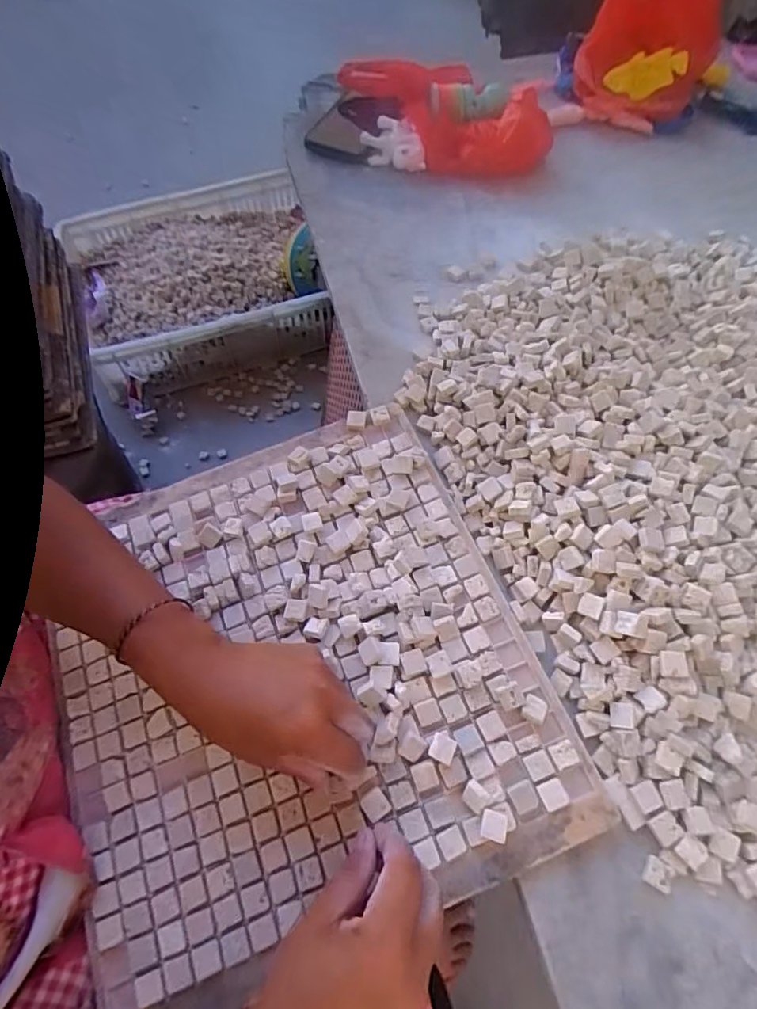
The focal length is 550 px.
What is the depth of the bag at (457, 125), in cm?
67.6
